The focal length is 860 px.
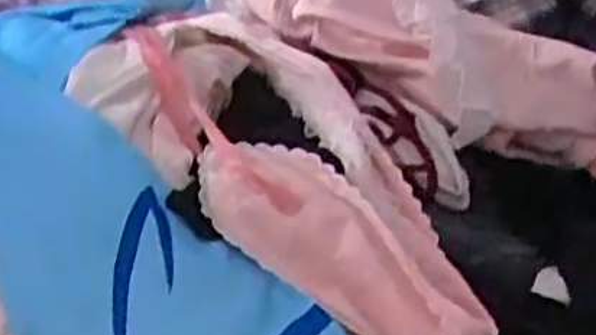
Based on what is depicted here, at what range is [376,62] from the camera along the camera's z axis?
855mm

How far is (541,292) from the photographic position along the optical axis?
0.70 m

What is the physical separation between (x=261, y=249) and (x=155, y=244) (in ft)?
0.23

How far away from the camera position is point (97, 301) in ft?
1.77

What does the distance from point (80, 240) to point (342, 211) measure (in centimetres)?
18.3

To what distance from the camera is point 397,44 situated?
837mm

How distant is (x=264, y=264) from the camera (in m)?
0.57

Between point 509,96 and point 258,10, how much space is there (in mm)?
266

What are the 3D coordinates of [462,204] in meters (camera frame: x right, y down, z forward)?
(0.146, 0.033, 0.778)

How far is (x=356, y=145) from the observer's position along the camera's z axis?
0.69 m

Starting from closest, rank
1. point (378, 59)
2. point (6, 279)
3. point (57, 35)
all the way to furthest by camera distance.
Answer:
1. point (6, 279)
2. point (57, 35)
3. point (378, 59)

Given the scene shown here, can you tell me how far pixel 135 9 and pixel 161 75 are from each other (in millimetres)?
193

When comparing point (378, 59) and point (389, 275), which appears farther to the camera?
point (378, 59)

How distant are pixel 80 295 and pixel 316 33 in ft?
1.37

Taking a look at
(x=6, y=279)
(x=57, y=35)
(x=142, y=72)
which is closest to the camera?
(x=6, y=279)

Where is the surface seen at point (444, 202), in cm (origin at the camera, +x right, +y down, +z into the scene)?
(13.1, 3.2, 77.9)

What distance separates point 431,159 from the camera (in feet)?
2.58

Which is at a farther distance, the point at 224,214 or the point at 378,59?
the point at 378,59

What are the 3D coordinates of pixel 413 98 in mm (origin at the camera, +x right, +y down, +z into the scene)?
(115, -69, 869)

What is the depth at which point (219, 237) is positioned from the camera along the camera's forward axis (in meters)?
0.57

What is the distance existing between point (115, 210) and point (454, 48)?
410 mm

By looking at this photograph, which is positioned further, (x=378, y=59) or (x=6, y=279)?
(x=378, y=59)

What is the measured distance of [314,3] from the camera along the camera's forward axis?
853mm
